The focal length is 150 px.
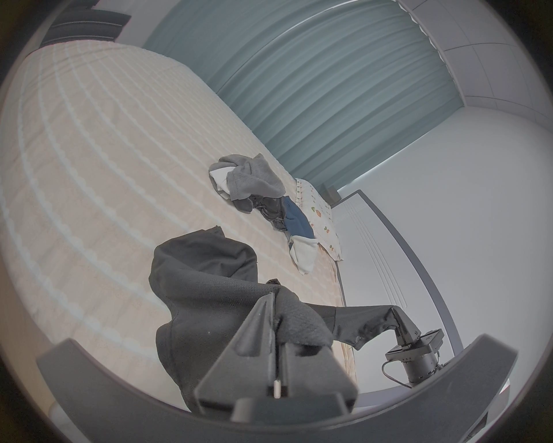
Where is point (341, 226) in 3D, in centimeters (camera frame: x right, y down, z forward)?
(52.1, 4.0, 112.8)

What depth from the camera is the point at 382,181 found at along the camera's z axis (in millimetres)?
1185

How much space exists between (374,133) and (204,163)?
1690 mm

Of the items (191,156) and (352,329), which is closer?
(352,329)

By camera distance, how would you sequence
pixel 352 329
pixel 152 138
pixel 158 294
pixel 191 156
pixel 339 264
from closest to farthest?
pixel 158 294 → pixel 352 329 → pixel 152 138 → pixel 191 156 → pixel 339 264

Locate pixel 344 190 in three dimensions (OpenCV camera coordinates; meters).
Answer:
(0.764, -0.347, 1.569)

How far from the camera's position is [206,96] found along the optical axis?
0.765 meters

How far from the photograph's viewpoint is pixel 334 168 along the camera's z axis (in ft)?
5.151

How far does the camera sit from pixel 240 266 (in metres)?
0.329

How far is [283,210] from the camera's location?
56.2 cm

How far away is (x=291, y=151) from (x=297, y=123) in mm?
292

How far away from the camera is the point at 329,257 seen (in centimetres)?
90.4

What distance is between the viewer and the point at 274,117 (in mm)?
1324

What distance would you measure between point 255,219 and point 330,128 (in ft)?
4.544

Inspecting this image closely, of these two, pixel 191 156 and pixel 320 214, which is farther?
pixel 320 214

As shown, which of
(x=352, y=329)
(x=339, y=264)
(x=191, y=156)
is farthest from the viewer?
(x=339, y=264)

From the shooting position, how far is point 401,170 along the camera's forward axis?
108.2 cm

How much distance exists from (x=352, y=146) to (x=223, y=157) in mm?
1457

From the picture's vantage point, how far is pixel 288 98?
1.201m

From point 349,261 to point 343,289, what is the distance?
0.190 m

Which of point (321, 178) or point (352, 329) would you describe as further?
point (321, 178)

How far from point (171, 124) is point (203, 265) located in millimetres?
474

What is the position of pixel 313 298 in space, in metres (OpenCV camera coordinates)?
(0.140, 0.292, 0.515)
